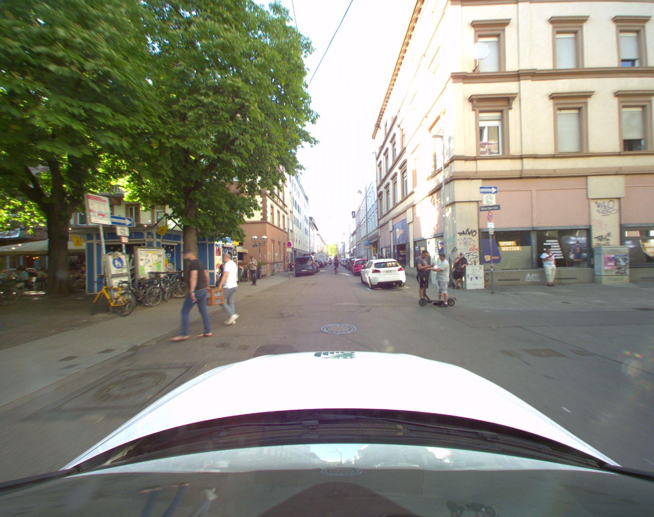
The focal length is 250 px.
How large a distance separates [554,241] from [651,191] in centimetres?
479

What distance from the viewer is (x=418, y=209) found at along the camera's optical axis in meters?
16.0

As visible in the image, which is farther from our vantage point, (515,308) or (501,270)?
(501,270)

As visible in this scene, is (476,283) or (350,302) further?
(476,283)

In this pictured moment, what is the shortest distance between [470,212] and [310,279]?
11091mm

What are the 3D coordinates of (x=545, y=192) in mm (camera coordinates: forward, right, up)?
(11154, 9985, 2972)

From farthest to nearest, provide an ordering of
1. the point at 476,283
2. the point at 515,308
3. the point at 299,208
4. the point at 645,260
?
the point at 299,208 > the point at 645,260 > the point at 476,283 > the point at 515,308

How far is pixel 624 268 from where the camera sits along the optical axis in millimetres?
10717

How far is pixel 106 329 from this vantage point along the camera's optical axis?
589 centimetres

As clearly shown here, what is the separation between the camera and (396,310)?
710 centimetres

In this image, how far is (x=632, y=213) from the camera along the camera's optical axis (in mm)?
11049

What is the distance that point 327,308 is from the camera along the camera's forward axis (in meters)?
7.66

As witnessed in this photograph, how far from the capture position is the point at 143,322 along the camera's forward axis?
6449 mm

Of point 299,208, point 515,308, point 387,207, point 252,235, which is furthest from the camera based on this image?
point 299,208

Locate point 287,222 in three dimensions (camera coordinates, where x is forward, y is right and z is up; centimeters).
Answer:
(3354, -539, 476)

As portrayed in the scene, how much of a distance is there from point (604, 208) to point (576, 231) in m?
1.35

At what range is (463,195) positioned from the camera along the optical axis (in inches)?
442

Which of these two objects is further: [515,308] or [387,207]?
[387,207]

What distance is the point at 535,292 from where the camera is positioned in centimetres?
927

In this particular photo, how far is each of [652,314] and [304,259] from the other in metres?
21.4

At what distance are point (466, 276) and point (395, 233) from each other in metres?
11.6

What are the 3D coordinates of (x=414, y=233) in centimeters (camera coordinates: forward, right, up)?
(1692, 598, 167)

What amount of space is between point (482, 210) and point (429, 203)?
4840mm
